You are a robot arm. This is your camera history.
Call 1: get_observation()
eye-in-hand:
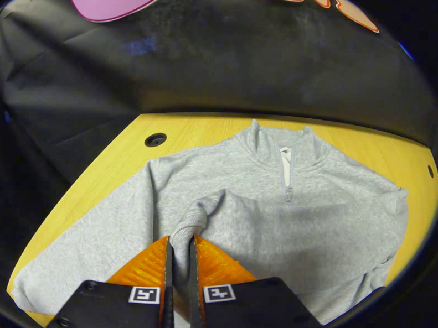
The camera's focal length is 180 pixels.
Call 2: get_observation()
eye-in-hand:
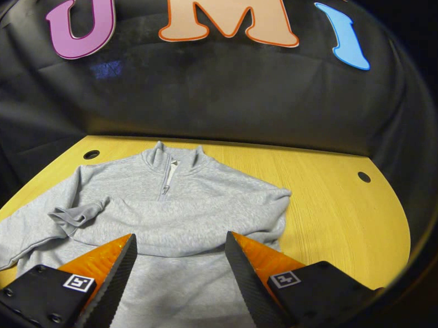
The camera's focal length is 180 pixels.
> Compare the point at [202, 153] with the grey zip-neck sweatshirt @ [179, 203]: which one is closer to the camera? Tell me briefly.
Pretty sure it's the grey zip-neck sweatshirt @ [179, 203].
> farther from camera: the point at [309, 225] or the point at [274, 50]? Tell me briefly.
The point at [274, 50] is further away.
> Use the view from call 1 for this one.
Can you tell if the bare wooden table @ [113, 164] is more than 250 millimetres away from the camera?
Yes.
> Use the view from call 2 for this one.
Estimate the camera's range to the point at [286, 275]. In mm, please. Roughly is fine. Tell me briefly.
Close to 74 millimetres.
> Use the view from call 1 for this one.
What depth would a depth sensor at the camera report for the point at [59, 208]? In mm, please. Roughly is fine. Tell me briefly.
It's 229 millimetres away.
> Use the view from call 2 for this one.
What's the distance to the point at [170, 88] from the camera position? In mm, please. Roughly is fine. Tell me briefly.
Maybe 430 millimetres.
